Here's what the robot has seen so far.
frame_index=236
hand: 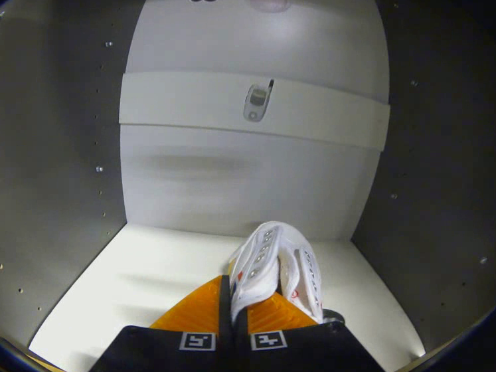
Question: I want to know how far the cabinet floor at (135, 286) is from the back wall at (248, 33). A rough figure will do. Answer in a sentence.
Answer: The distance separating the cabinet floor at (135, 286) and the back wall at (248, 33) is roughly 36 cm.

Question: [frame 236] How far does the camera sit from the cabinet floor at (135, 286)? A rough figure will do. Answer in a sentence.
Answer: Judging by eye, the cabinet floor at (135, 286) is 18 cm from the camera.

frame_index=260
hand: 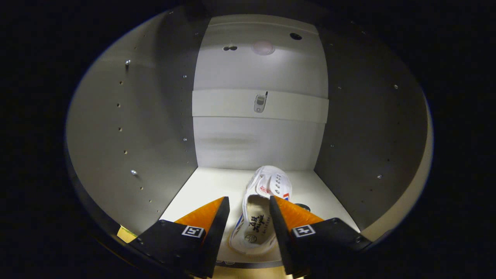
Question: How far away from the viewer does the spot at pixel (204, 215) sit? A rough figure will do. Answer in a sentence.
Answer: The camera is separated from the spot at pixel (204, 215) by 10 cm.

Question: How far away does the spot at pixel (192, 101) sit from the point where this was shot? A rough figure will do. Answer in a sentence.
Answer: The camera is separated from the spot at pixel (192, 101) by 28 cm.

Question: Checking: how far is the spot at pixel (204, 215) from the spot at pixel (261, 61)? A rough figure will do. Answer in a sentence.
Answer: In the real scene, the spot at pixel (204, 215) and the spot at pixel (261, 61) are separated by 36 cm, point to point.

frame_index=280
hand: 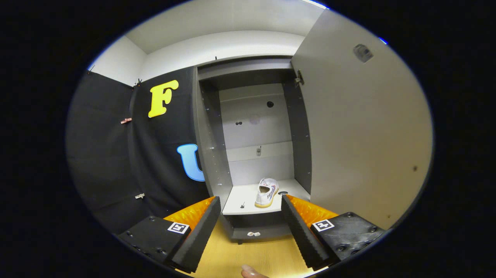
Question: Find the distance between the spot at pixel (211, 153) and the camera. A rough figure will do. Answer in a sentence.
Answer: The estimated depth of the spot at pixel (211, 153) from the camera is 48 cm.

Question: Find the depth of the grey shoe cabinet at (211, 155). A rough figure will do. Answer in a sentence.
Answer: From where the picture was taken, the grey shoe cabinet at (211, 155) is about 47 cm away.

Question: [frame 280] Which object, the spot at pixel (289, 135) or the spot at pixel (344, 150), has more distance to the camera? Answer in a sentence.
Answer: Comparing the spot at pixel (344, 150) and the spot at pixel (289, 135), the more distant object is the spot at pixel (289, 135).

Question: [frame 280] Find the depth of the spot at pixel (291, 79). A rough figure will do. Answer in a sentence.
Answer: Along the camera's viewing axis, the spot at pixel (291, 79) is 48 cm out.

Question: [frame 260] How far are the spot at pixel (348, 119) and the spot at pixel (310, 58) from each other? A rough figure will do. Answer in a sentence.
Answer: Measured in 3D, the distance from the spot at pixel (348, 119) to the spot at pixel (310, 58) is 22 cm.

